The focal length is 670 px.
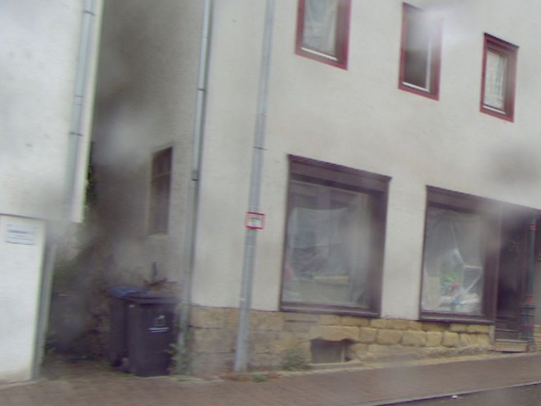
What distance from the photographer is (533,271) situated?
45.0 ft

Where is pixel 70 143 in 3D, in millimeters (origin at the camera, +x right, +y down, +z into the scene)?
(-2384, -670, 8428)

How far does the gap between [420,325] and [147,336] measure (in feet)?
15.1

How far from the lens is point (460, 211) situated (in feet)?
41.6

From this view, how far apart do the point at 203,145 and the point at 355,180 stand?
2.52 m

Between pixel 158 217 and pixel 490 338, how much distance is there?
20.1 feet

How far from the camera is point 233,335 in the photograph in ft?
29.3

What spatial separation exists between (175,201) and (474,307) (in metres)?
5.69

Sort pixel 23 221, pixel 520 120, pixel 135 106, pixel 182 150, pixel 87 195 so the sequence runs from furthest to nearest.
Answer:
pixel 87 195
pixel 520 120
pixel 135 106
pixel 182 150
pixel 23 221

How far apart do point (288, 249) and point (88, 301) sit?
17.4ft

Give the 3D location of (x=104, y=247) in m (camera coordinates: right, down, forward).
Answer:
(-2.99, 0.79, 12.49)

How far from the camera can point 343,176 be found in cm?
1025

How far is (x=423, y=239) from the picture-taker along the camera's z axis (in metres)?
11.1

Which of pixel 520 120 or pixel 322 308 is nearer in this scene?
pixel 322 308

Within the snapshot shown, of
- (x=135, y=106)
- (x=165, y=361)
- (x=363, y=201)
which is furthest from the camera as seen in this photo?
(x=135, y=106)

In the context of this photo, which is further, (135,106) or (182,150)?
(135,106)

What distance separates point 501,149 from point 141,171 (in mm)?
6406

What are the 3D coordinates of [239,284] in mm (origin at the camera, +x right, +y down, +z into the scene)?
(-407, 1040, 8956)

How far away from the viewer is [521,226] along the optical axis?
12.6 metres

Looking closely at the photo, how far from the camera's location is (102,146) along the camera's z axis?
13054mm

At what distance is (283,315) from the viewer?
9.52 m

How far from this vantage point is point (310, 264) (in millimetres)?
10254

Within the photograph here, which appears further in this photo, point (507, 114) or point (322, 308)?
point (507, 114)
